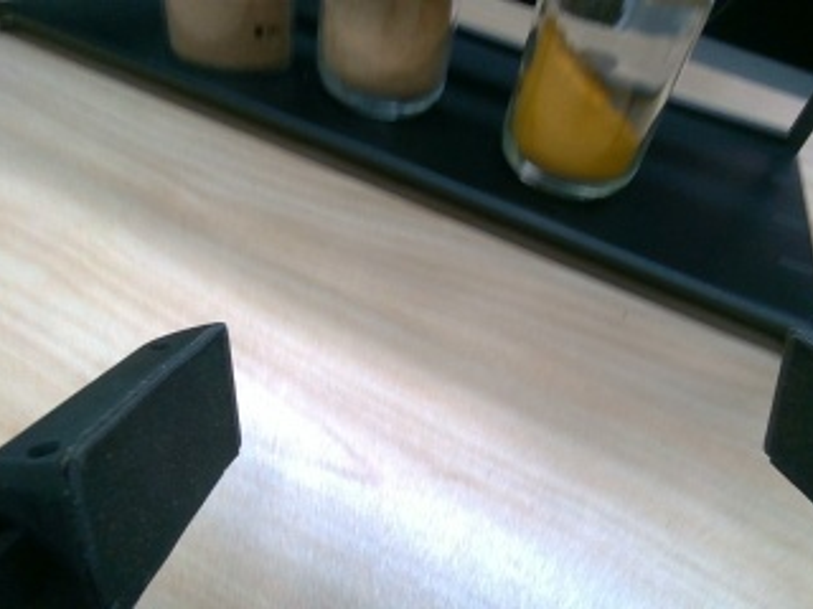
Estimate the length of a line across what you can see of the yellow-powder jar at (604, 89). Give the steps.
Physical size ≈ 5.8 cm
Opposite edges: (522, 66), (663, 106)
Size in pixels = √((663 - 522)² + (106 - 66)²) = 147 px
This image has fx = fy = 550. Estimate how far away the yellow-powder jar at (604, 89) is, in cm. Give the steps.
Depth = focal length × physical size / size in pixels = 550 × 5.8 / 147 = 21.7 cm
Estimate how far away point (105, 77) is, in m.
0.23
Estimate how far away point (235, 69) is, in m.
0.24
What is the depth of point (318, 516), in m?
0.12
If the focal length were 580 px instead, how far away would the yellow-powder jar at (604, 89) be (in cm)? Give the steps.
Depth = focal length × physical size / size in pixels = 580 × 5.8 / 147 = 22.9 cm
